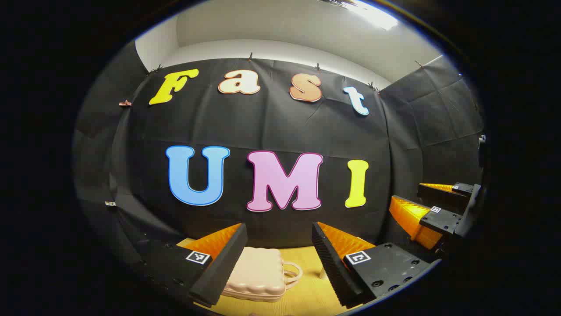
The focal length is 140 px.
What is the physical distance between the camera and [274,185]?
2.034ft

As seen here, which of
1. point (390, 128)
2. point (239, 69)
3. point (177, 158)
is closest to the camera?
point (177, 158)

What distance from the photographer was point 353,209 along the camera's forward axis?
714 mm

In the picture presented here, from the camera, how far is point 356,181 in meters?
0.72

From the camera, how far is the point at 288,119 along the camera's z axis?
0.67 metres

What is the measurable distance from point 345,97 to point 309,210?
80.3 cm

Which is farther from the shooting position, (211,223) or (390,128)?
(390,128)

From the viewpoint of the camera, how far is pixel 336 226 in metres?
0.69

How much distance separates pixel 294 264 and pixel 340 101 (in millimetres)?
1078

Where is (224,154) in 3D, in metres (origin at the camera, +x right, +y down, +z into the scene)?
(-0.256, -0.031, 0.581)

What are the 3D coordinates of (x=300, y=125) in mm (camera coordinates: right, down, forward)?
(85, -200, 680)

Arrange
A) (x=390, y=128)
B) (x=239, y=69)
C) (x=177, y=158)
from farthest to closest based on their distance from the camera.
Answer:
(x=390, y=128) > (x=239, y=69) > (x=177, y=158)

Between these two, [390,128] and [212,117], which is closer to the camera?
[212,117]

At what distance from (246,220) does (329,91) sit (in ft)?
3.07

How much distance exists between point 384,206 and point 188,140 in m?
1.28

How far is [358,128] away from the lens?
30.13 inches

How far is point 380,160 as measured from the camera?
78.5 cm

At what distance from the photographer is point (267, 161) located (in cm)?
61.9

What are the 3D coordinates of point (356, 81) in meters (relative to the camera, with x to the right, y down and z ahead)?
(0.576, -0.709, 0.833)

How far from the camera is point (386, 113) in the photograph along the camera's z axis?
85.0 centimetres

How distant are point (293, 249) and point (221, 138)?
796mm

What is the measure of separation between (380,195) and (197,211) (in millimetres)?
1088

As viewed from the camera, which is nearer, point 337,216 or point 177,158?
point 177,158
